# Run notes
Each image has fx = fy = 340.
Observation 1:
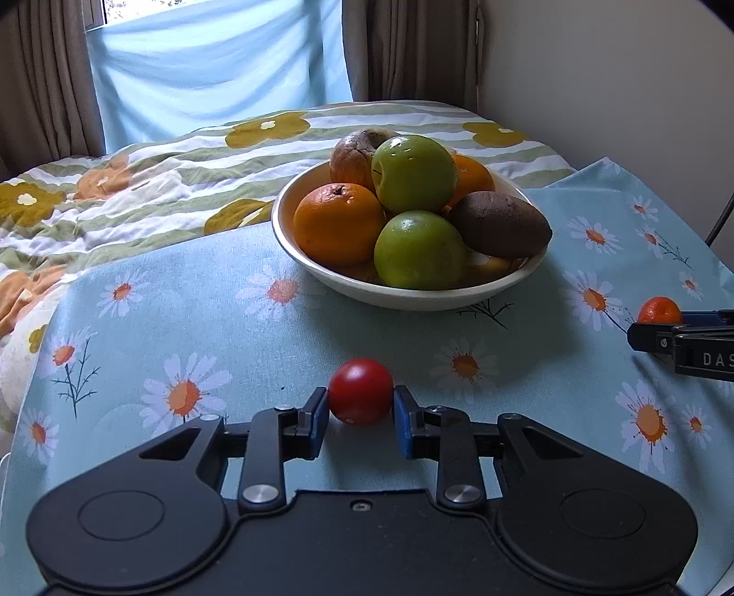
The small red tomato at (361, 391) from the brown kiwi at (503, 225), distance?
around 13 cm
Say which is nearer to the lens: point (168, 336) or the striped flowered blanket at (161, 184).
point (168, 336)
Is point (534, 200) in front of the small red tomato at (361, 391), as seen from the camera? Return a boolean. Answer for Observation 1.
false
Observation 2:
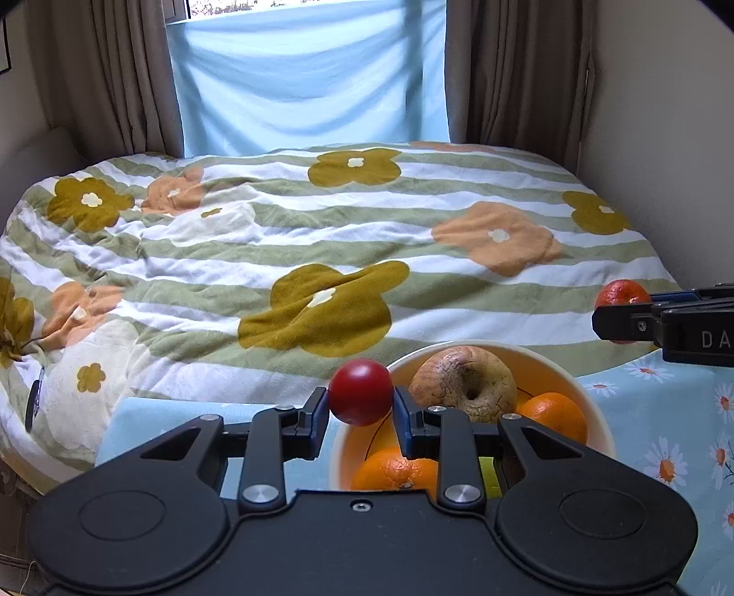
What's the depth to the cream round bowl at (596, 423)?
around 20 cm
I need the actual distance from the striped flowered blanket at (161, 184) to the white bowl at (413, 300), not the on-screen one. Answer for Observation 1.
around 86 cm
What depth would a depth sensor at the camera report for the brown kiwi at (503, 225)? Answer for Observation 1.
around 18 cm
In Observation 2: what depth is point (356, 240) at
around 70 cm
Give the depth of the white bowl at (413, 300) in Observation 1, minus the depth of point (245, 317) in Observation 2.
-41 cm
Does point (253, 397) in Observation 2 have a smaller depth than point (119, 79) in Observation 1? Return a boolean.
true
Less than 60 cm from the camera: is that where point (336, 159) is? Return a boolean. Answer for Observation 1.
true
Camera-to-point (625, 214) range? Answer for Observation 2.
around 87 cm
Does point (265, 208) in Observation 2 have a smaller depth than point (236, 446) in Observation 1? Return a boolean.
false
